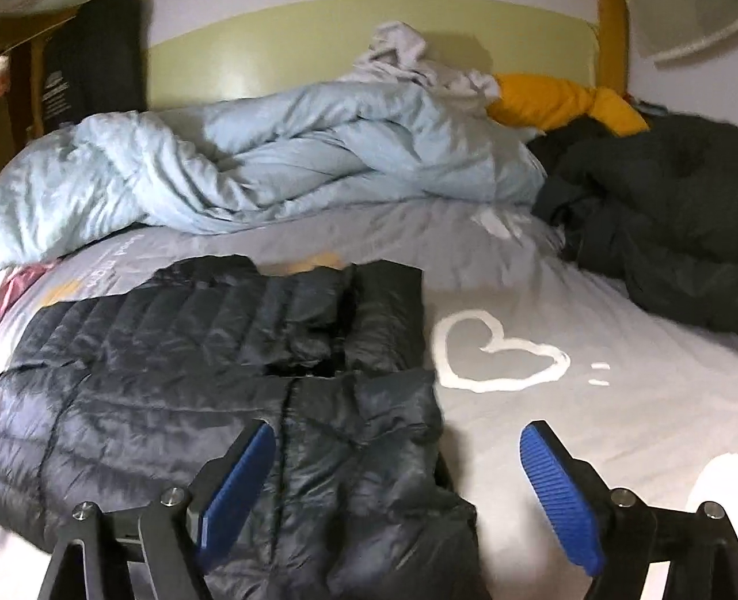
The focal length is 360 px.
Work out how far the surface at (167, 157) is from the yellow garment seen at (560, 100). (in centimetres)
That's roughly 92.5 cm.
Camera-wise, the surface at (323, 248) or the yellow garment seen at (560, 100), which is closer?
The nearer one is the surface at (323, 248).
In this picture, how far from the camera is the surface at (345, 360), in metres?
0.256 m.
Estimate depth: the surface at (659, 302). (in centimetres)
31.1 cm from the camera.
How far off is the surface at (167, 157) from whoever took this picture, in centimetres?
Its depth is about 59.4 cm.
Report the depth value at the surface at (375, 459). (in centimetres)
It's about 15.7 cm away.
